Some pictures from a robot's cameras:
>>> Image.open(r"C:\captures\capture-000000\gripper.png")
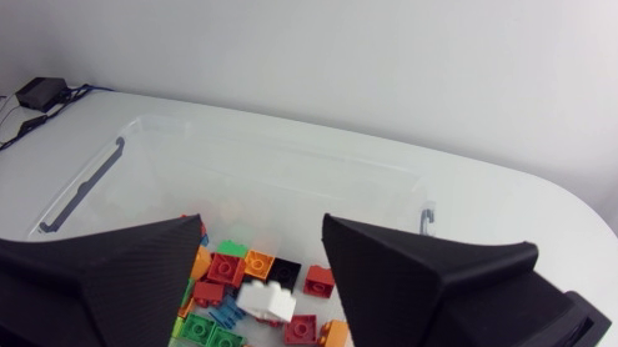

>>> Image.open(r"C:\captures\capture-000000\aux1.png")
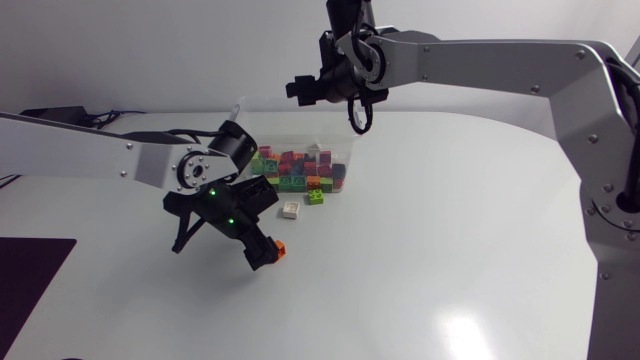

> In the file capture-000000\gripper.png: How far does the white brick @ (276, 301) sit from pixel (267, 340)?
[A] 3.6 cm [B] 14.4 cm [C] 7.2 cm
C
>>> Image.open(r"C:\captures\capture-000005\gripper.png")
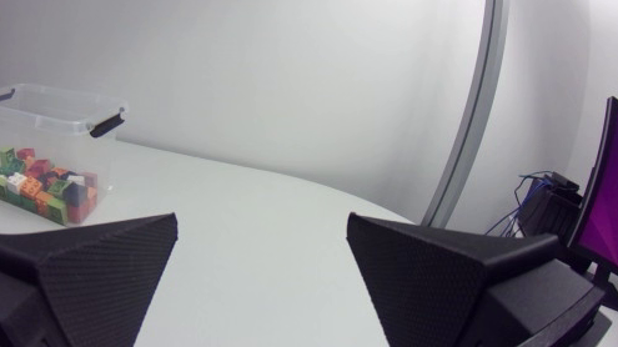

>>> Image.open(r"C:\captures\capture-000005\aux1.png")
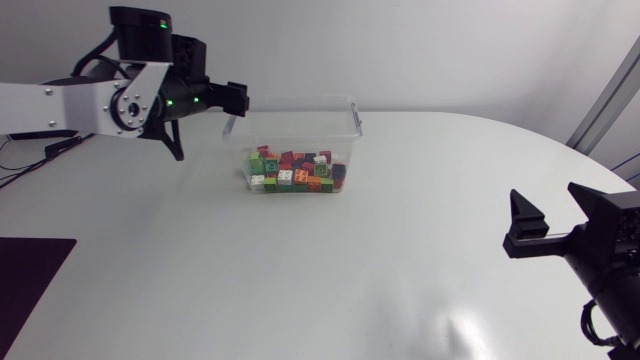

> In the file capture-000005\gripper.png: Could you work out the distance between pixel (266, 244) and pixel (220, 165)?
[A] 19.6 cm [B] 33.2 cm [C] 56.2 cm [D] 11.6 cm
B
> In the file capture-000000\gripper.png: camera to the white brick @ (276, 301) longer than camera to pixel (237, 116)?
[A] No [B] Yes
A
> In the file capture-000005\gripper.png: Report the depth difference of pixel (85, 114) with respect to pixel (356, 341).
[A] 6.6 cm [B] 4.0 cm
A
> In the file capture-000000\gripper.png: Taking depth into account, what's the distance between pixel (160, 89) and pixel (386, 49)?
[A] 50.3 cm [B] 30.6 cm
A
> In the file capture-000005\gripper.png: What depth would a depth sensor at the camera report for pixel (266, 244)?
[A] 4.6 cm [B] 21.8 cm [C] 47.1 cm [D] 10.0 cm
C
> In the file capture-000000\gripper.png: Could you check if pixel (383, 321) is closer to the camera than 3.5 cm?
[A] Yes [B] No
B
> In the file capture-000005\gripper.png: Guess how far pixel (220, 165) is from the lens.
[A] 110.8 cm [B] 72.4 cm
B
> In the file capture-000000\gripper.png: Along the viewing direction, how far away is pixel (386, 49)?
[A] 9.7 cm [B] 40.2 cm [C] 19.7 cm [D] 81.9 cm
B
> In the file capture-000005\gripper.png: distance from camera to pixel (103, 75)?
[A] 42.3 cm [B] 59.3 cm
B
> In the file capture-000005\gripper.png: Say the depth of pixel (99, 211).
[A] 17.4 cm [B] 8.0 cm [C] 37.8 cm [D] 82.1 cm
C
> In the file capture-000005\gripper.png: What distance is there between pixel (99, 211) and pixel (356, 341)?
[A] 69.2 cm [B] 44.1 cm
B
